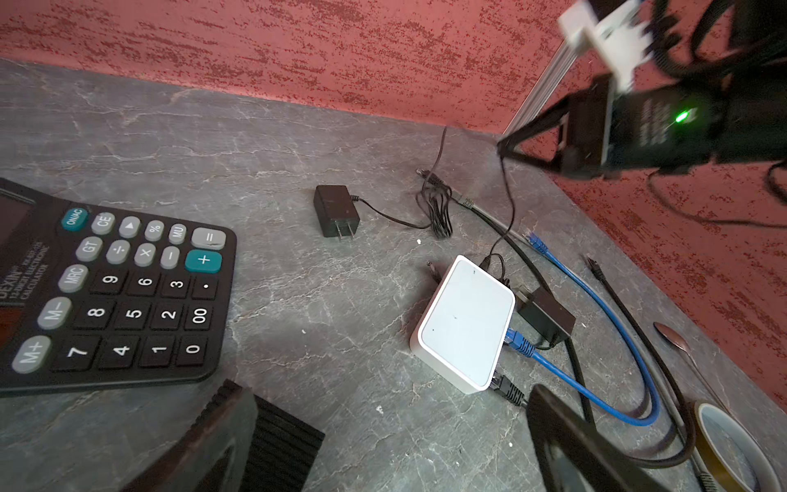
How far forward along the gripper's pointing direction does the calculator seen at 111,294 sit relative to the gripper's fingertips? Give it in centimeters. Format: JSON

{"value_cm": 8.1}

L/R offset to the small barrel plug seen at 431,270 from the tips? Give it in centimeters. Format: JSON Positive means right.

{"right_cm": 4.9}

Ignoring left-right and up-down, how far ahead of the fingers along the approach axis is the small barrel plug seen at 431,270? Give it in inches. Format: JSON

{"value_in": 8.2}

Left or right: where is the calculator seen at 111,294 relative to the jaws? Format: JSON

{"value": "left"}

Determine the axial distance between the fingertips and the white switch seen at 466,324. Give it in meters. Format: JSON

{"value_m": 0.129}

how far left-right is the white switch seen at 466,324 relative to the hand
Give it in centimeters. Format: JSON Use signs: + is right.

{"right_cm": 7.0}

